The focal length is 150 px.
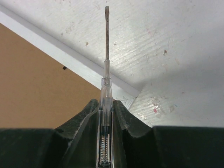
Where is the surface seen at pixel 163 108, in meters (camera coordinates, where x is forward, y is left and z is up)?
(0.195, -0.066, -0.032)

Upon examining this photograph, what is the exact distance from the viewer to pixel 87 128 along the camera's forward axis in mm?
77

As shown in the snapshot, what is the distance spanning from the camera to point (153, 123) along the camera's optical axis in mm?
204

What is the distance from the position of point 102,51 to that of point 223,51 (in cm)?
13.9

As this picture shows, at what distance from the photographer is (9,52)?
25.3 centimetres

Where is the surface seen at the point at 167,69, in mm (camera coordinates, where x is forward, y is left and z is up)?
(184, -66, 17)

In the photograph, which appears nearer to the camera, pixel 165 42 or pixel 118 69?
pixel 165 42

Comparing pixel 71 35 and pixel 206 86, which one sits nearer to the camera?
pixel 206 86

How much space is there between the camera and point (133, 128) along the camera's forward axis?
0.250 feet

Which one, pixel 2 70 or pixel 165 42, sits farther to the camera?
pixel 2 70

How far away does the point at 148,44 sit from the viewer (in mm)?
186

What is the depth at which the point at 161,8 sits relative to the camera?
0.172 meters

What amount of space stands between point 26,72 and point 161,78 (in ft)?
0.689

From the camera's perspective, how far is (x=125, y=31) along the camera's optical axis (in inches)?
7.58

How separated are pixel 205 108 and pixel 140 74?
84 mm

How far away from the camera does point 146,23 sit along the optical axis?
0.181 meters

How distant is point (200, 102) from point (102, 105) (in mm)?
123

